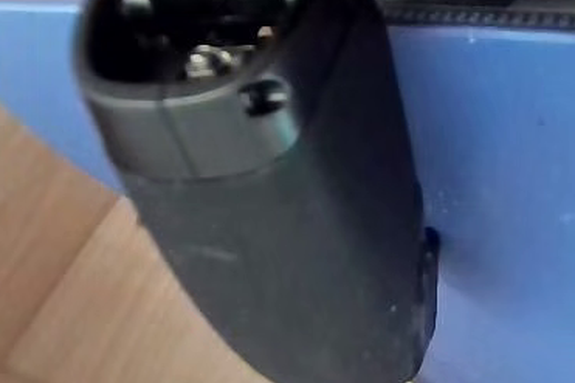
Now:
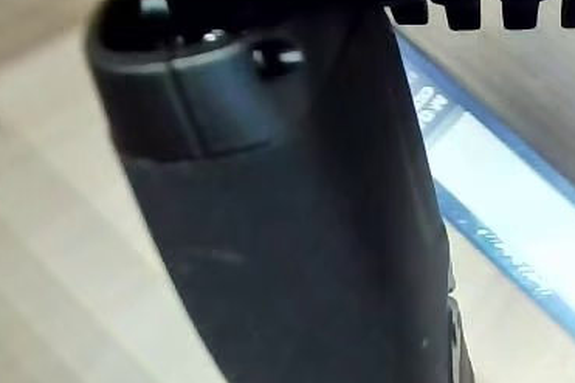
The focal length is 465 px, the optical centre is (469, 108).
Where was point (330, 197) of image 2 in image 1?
on the gripper
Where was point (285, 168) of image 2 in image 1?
on the gripper
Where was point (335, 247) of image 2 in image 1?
on the gripper
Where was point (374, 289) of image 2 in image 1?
on the gripper
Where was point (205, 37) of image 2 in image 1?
on the gripper
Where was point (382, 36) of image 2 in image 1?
on the gripper
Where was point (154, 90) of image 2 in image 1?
on the gripper
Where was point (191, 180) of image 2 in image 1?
on the gripper
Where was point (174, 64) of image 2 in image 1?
on the gripper
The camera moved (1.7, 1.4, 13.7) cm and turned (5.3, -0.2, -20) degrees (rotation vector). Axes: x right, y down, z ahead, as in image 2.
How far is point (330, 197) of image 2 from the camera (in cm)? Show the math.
Match in image 1: it moves with the camera, so can't triangulate
Depth ≈ 5.2 cm
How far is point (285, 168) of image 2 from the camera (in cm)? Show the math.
Match in image 1: it moves with the camera, so can't triangulate
Depth ≈ 4.9 cm
